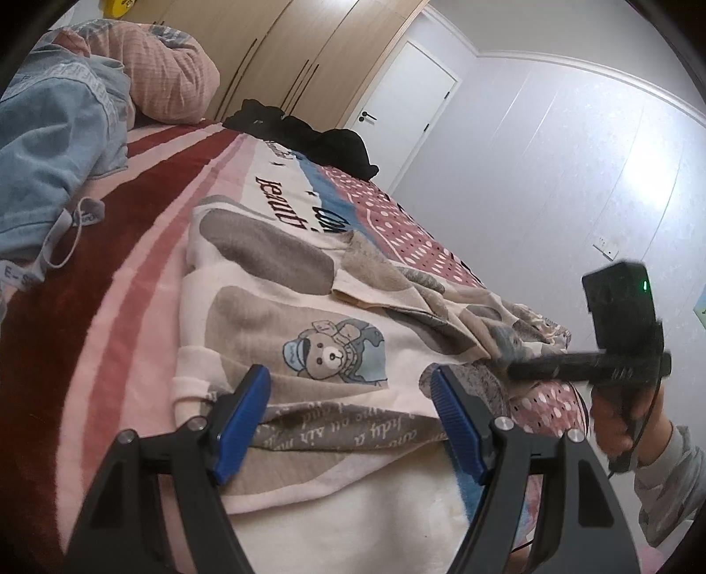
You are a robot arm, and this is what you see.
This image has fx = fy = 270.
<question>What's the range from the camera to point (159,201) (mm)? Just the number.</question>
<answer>210</answer>
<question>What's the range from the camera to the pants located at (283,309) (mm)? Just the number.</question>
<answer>148</answer>
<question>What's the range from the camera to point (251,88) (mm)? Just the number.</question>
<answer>1351</answer>
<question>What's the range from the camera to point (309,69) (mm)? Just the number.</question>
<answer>1383</answer>
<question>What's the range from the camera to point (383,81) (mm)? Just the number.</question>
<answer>2017</answer>
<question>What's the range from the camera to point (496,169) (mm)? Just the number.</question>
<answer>1762</answer>
